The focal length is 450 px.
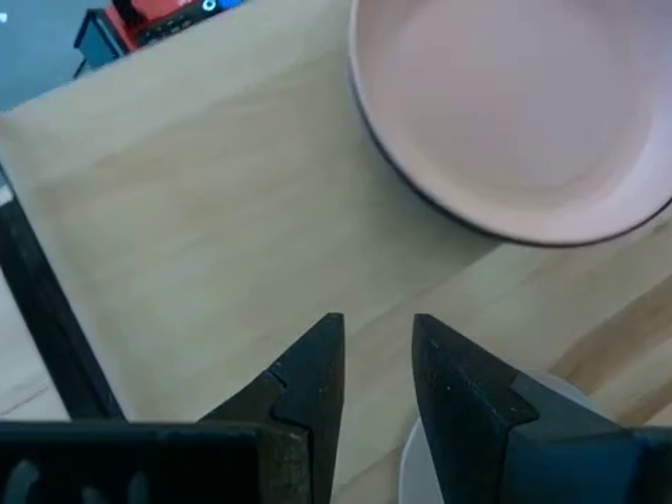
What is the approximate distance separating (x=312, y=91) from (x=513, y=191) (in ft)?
0.411

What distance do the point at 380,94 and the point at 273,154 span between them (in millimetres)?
67

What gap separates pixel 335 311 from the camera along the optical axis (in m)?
0.238

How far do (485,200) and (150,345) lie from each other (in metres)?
0.186

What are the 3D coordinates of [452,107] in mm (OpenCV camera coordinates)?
(66, -82, 255)

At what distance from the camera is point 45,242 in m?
0.235

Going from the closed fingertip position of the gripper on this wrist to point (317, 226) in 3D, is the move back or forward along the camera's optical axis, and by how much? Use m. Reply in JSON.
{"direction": "forward", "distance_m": 0.137}

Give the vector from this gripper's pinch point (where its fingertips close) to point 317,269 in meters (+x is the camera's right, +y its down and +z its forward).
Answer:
(-0.021, -0.011, 0.132)

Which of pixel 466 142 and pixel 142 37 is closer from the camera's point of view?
pixel 466 142

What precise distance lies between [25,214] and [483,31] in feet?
0.917

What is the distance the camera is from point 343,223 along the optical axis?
9.73 inches

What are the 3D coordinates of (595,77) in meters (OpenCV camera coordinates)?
(0.158, -0.106, 0.272)

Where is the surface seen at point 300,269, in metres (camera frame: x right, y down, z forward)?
(-0.019, 0.009, 0.241)

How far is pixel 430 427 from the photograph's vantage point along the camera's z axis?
8.8 cm

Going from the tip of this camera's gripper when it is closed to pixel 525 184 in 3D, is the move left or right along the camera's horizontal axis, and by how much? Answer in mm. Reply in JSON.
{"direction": "right", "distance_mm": 93}

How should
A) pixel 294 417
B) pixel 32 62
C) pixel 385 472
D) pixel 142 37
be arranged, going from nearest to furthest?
pixel 294 417
pixel 385 472
pixel 142 37
pixel 32 62

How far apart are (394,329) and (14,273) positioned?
272 millimetres

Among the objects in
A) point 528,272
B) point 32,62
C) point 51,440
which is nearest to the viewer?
point 51,440

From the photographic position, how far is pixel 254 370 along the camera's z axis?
229mm

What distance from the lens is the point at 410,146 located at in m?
0.245

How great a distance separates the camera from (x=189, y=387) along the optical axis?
226mm

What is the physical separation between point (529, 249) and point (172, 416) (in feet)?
1.064

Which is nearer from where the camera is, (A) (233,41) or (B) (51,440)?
(B) (51,440)

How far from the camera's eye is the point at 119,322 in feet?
0.753

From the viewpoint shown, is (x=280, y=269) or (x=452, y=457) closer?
(x=452, y=457)

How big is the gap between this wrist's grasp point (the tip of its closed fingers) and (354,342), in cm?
27.6

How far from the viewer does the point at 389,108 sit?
0.816ft
